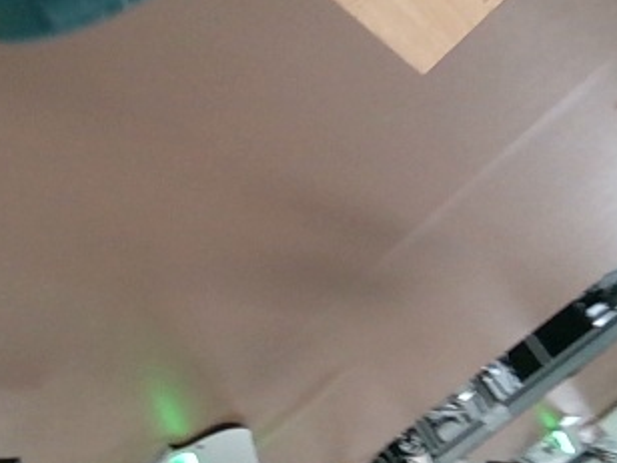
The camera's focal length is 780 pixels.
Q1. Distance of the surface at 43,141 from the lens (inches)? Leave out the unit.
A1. 23.0

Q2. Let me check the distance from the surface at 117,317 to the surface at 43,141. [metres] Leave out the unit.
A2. 0.286

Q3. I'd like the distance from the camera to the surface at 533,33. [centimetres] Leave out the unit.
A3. 80.3

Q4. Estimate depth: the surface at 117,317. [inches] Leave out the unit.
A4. 32.4

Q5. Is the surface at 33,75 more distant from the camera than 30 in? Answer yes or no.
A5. No

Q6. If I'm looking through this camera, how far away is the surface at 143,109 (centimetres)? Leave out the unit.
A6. 61.1

